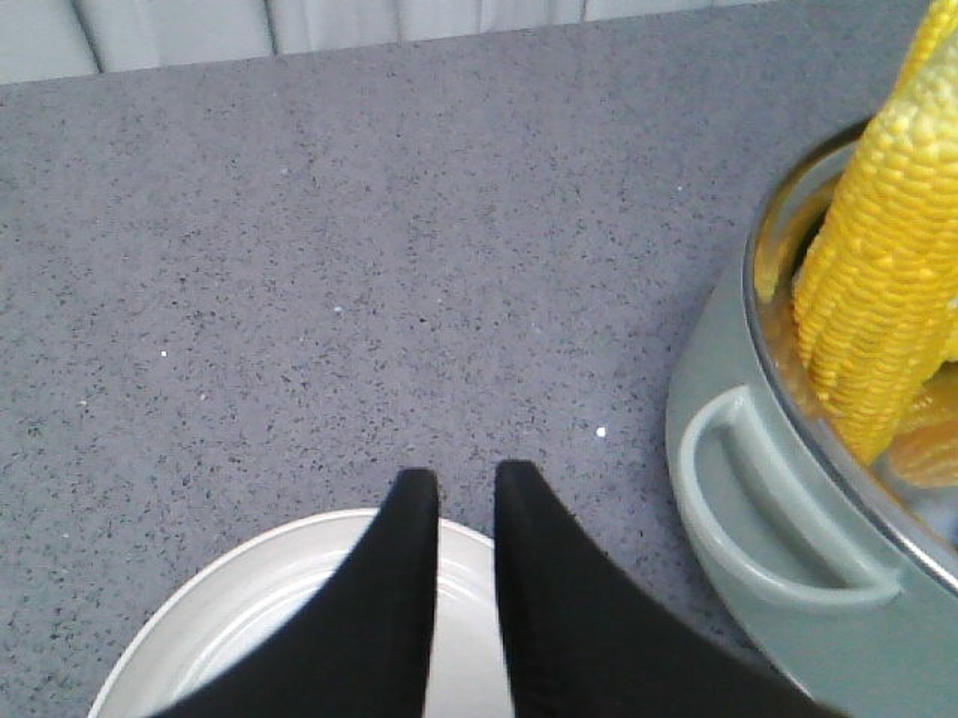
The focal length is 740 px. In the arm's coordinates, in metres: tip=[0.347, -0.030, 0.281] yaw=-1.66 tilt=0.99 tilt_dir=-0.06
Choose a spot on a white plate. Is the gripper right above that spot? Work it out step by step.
White plate: at (250, 590)
Going straight down, the gripper lands at: (469, 716)
Error right in the picture: about -0.089 m
Error up in the picture: about 0.043 m
Picture right, in the arm's axes = (cos(yaw), sin(yaw)) = (cos(-1.66), sin(-1.66)) = (-0.089, -0.996)
Picture up, in the arm's axes = (-sin(yaw), cos(yaw)) = (0.996, -0.089)
Move = error right * picture right + error up * picture up = -0.089 * (-0.089, -0.996) + 0.043 * (0.996, -0.089) = (0.051, 0.085) m
Goal = tip + move = (0.347, -0.030) + (0.051, 0.085) = (0.398, 0.055) m
Length of the move = sqrt(0.051^2 + 0.085^2) = 0.099 m
Lined up (within 0.02 m)? 0.099 >= 0.02, so no
